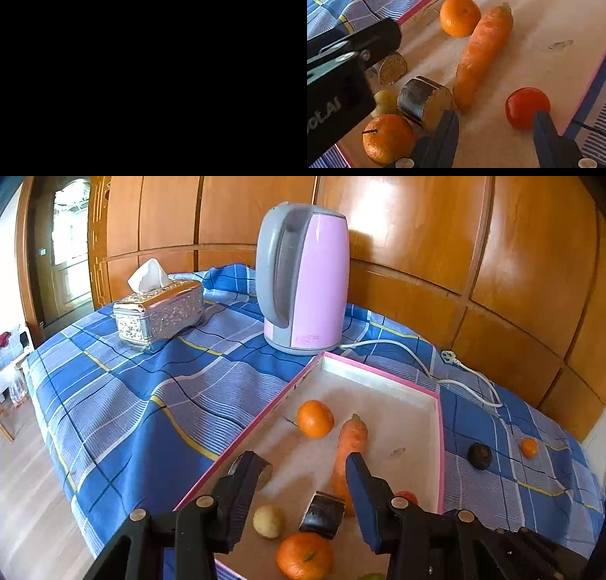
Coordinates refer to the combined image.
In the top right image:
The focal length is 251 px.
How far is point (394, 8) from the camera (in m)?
0.32
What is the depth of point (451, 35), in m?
0.24
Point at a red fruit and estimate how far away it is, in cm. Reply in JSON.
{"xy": [527, 107], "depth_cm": 15.7}
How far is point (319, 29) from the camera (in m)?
0.33
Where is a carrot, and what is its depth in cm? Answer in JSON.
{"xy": [484, 48], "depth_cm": 20.1}
